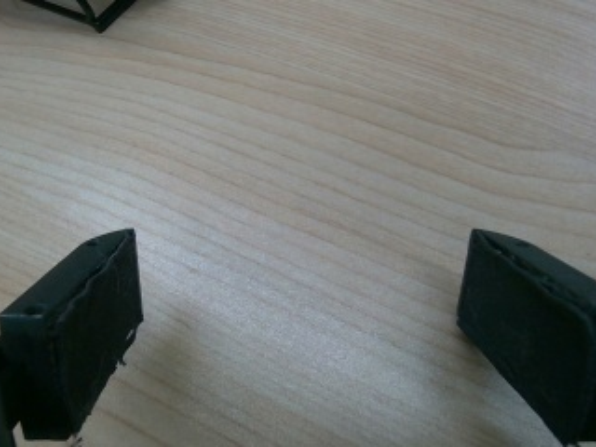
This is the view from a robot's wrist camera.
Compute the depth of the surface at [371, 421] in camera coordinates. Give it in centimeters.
approximately 10 centimeters

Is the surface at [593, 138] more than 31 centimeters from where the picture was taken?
no

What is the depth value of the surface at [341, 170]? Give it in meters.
approximately 0.13 meters

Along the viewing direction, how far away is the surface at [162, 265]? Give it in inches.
approximately 5 inches

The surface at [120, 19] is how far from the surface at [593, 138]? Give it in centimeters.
approximately 18 centimeters

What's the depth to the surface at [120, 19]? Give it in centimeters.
approximately 17 centimeters

